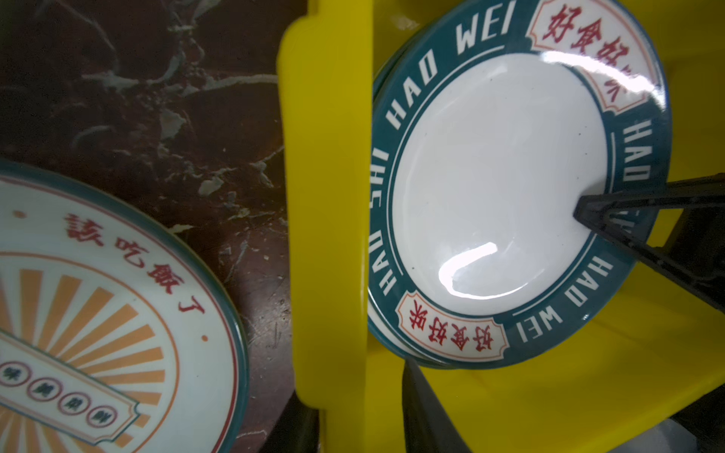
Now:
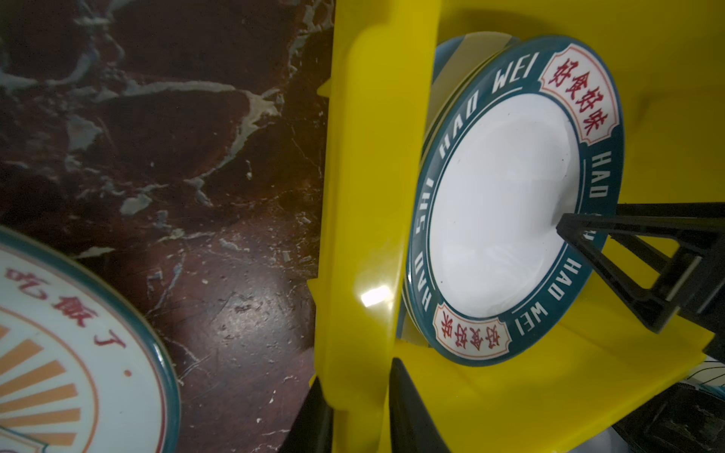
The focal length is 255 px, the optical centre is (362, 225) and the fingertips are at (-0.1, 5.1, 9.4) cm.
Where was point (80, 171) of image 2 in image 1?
[168, 157]
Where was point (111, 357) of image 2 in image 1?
[191, 323]
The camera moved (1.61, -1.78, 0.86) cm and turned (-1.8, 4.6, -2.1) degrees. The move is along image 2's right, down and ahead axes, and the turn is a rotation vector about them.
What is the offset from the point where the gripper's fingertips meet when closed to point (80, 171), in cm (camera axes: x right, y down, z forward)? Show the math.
Match in image 1: (168, 157)
Lens distortion: small
With the camera's turn undone = (168, 157) rotated by (1.8, -4.6, 2.1) degrees = (134, 135)
Disparity in x = 134 - 80 = 54 px
Pixels from centre = 134 - 362 = -228 px
Depth = (focal length * move right - pixels from centre * move ahead) / disparity = (255 * 1.61 - (-228) * 0.86) / 54 = (410.55 - (-196.08)) / 54 = 606.63 / 54 = 11.2 cm
Right of the camera = (x - centre x) * depth / focal length = (80 - 362) * 11.2 / 255 = -12.4 cm
Down from the camera = (y - centre y) * depth / focal length = (171 - 225) * 11.2 / 255 = -2.4 cm
Offset = (right, down, depth) - fingertips = (-12.4, -2.4, 11.2) - (-0.1, 5.1, 9.4) = (-12.3, -7.5, 1.8) cm
Would closing now pinch that exact spot? no
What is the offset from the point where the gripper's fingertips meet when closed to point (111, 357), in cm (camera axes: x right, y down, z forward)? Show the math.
Match in image 1: (191, 323)
Lens distortion: small
With the camera's turn undone = (191, 323) rotated by (1.8, -4.6, 2.1) degrees = (158, 313)
Disparity in x = 158 - 111 = 47 px
Pixels from centre = 158 - 362 = -204 px
Depth = (focal length * move right - pixels from centre * move ahead) / disparity = (255 * 1.61 - (-204) * 0.86) / 47 = (410.55 - (-175.44)) / 47 = 585.99 / 47 = 12.5 cm
Right of the camera ~ -12.4 cm
Down from the camera ~ 6.1 cm
Offset = (right, down, depth) - fingertips = (-12.4, 6.1, 12.5) - (-0.1, 5.1, 9.4) = (-12.3, 1.0, 3.1) cm
Would closing now pinch that exact spot? no
